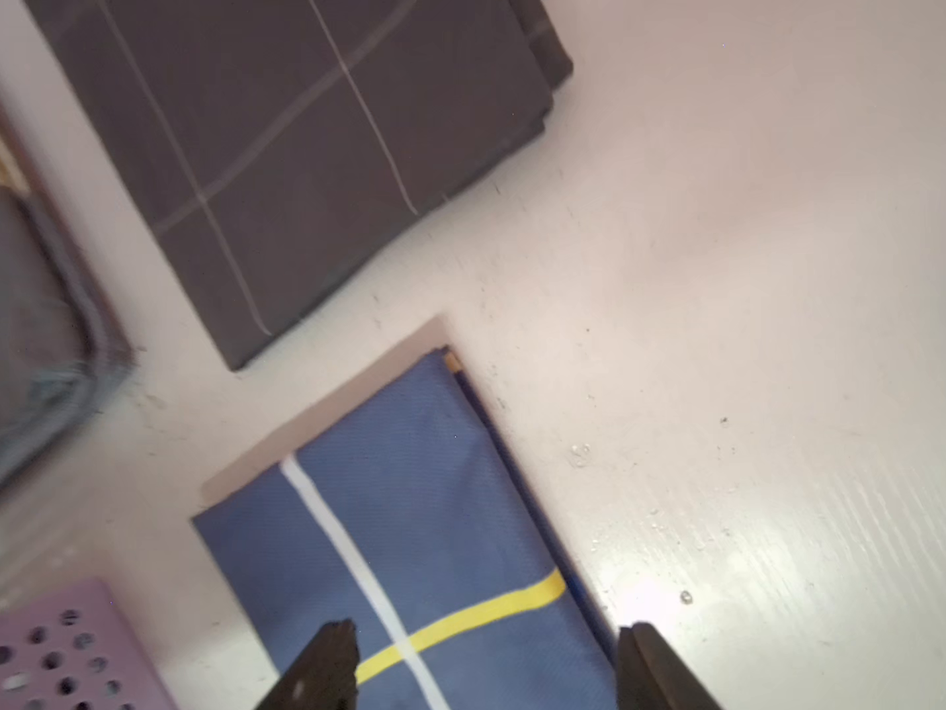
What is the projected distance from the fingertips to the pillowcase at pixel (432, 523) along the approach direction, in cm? 10.3 cm
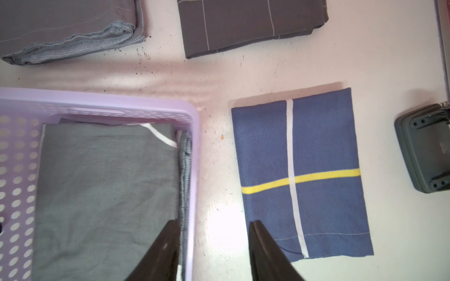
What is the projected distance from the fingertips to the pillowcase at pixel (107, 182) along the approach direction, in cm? 8.9 cm
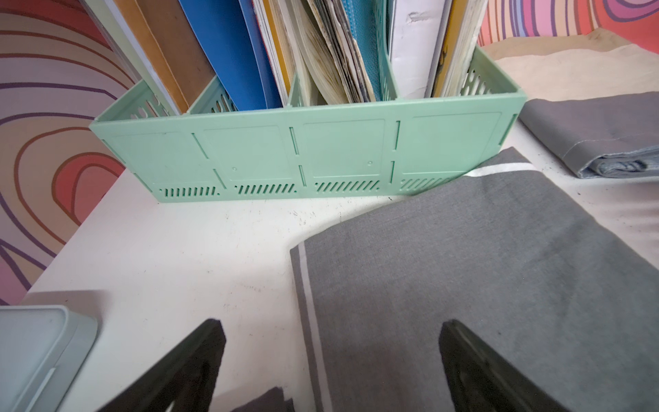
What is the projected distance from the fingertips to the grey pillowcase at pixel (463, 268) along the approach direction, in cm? 5.7 cm
